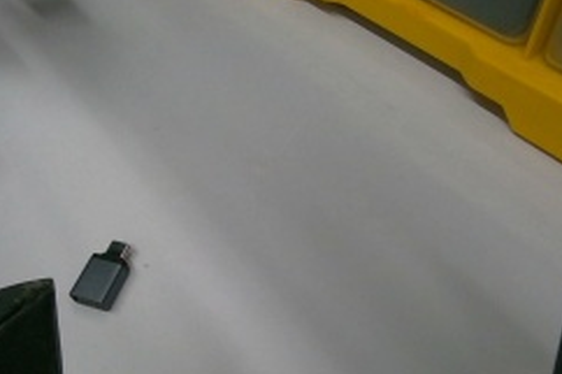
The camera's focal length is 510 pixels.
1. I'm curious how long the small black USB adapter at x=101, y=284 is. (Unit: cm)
approx. 2.7 centimetres
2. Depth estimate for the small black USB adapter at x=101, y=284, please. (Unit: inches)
approx. 7.0 inches
